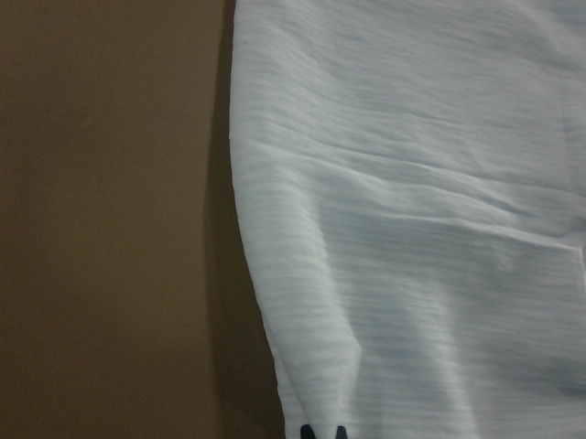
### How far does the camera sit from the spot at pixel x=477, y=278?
It's about 19.9 cm away.

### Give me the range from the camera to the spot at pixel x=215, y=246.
Somewhere near 18.3 cm.

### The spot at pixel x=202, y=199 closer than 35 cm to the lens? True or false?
True

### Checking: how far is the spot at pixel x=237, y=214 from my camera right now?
I'd say 18.3 cm.

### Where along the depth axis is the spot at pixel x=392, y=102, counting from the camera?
Its depth is about 21.2 cm.

